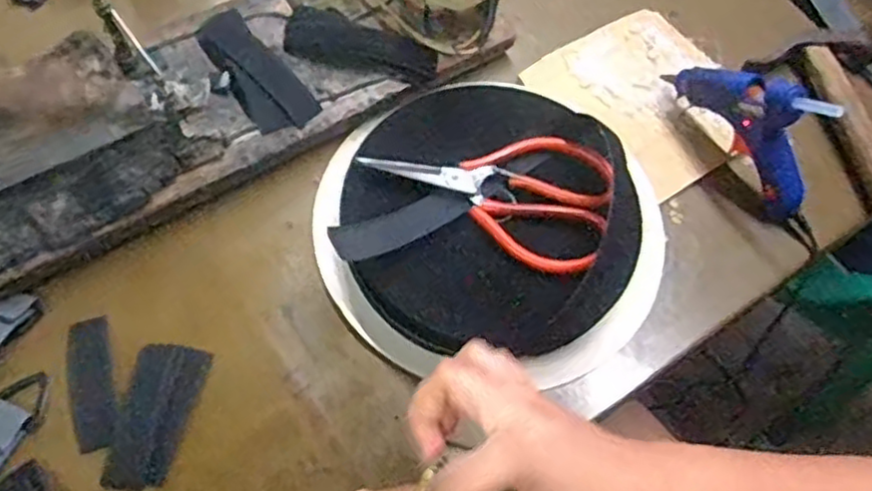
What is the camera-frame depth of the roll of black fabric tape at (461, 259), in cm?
48.9
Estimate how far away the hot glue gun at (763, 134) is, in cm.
51.1
